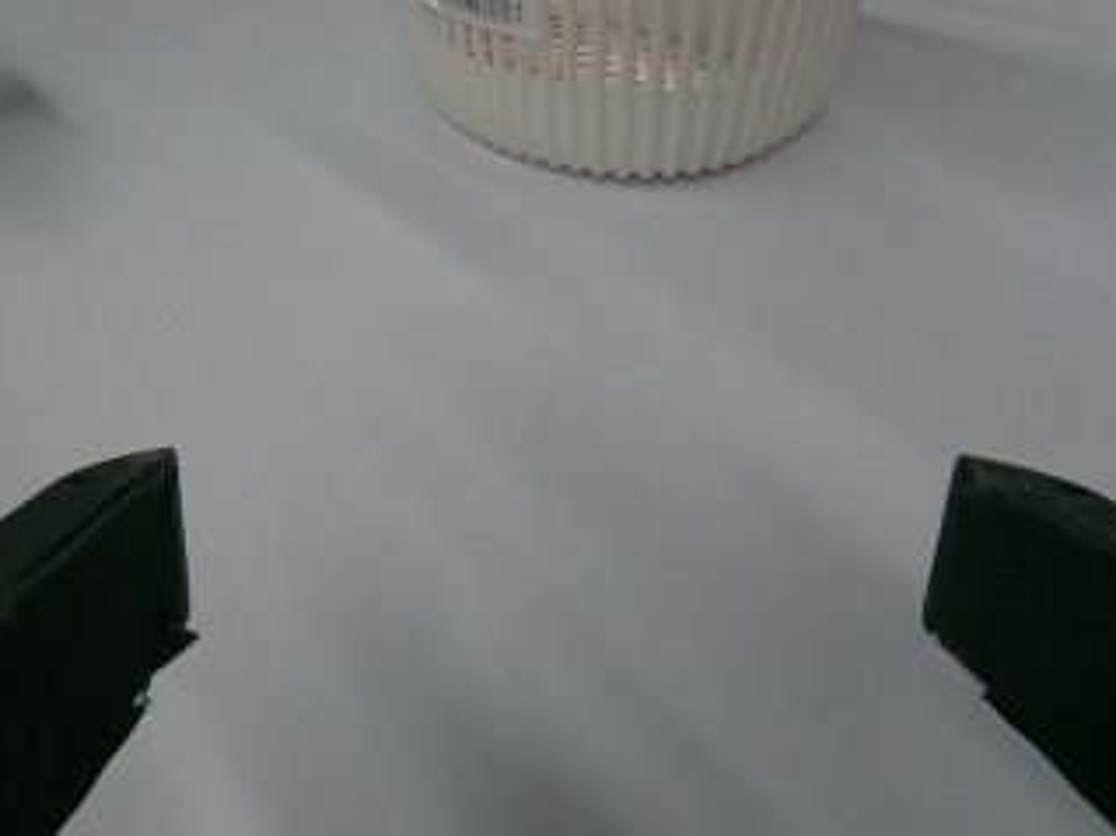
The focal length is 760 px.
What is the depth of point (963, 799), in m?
0.12
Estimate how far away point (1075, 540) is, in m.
0.07
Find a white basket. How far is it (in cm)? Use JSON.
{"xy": [606, 85], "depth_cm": 21.3}
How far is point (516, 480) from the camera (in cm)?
17.3
